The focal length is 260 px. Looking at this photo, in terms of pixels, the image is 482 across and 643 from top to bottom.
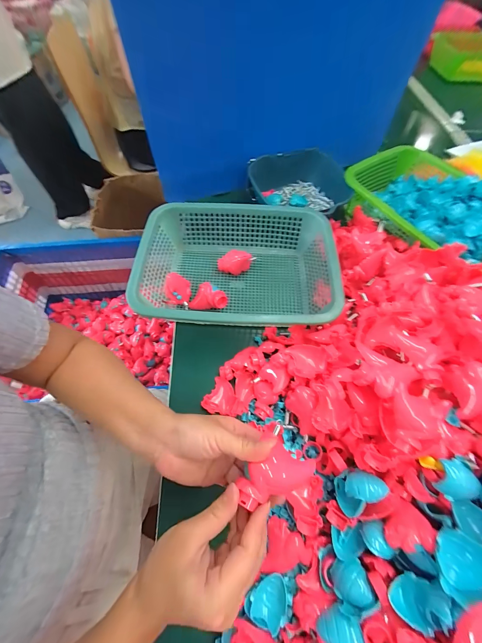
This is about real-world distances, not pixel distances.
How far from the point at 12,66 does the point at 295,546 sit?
1.668 m

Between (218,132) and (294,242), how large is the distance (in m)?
0.253

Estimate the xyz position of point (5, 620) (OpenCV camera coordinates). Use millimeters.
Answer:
(-219, 278, 237)

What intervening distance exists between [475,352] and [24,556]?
0.533 meters

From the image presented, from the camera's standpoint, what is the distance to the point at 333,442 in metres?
0.351

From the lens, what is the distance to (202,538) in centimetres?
21.5

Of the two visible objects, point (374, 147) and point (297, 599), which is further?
point (374, 147)

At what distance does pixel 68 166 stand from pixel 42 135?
0.458ft

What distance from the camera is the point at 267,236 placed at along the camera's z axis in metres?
0.554

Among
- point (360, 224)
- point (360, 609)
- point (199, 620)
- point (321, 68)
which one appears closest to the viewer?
point (199, 620)

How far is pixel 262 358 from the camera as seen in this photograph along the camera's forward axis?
1.338 feet

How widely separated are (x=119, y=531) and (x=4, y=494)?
0.650ft

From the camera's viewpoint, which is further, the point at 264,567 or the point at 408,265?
the point at 408,265

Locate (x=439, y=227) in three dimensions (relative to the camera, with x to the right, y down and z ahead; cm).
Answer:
(39.5, -18.7, 50.7)

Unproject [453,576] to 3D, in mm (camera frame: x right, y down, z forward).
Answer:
(195, 234, 234)

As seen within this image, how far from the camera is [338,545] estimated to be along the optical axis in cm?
29.2

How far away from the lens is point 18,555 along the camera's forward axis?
0.840 feet

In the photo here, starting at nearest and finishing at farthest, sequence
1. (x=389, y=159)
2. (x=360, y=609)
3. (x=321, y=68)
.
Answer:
(x=360, y=609) → (x=321, y=68) → (x=389, y=159)

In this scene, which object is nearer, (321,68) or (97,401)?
(97,401)

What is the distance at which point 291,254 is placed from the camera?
22.48 inches

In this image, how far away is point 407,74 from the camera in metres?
0.543

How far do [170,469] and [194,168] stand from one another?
53.4 cm

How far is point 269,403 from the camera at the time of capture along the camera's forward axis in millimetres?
388
